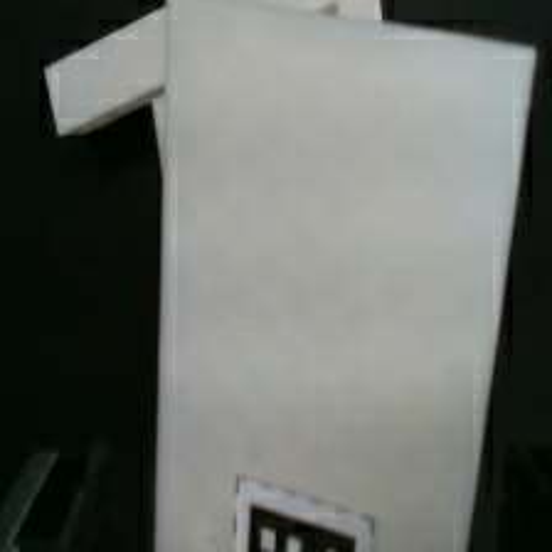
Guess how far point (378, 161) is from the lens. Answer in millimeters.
65 mm.
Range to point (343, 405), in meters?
0.071 m.
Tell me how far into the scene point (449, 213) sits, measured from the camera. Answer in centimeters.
It's 6.5 cm away.
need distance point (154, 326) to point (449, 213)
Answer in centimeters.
Around 21.4 cm.
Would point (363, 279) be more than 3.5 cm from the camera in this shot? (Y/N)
Y
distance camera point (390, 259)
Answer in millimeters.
67 mm.
